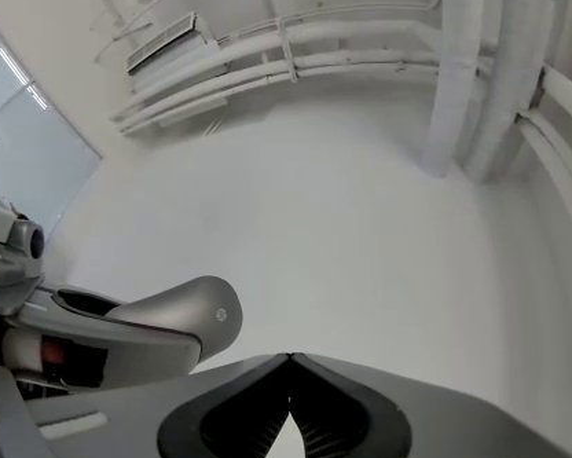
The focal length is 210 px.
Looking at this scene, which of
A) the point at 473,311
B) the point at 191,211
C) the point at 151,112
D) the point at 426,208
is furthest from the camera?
the point at 151,112

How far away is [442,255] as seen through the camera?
0.63 meters

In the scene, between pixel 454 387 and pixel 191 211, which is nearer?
pixel 454 387

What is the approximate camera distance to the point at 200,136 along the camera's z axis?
1768mm

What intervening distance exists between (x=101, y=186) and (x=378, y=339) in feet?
8.46

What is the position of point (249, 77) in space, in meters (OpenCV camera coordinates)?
(-0.263, -1.096, 1.339)

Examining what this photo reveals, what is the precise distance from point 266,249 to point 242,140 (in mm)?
968

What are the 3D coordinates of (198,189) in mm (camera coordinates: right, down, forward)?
(-552, -259, 1268)

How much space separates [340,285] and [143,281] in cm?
100.0

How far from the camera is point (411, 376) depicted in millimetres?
461

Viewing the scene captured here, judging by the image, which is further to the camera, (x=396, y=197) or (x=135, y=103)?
(x=135, y=103)

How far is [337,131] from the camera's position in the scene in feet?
3.93

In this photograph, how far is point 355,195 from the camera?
88.4cm

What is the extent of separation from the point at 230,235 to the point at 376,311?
699 mm

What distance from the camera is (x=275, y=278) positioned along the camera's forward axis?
77.0 centimetres

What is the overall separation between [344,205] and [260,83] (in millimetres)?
1150

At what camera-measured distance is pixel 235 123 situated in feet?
5.53

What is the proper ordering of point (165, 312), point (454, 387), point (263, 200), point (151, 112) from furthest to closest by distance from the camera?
1. point (151, 112)
2. point (263, 200)
3. point (454, 387)
4. point (165, 312)

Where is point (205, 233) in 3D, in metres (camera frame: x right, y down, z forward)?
(-0.409, 0.017, 1.022)

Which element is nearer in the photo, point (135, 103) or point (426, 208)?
point (426, 208)

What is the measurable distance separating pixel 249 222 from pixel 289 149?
545mm

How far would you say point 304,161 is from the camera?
1112 mm

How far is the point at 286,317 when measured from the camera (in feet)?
2.22
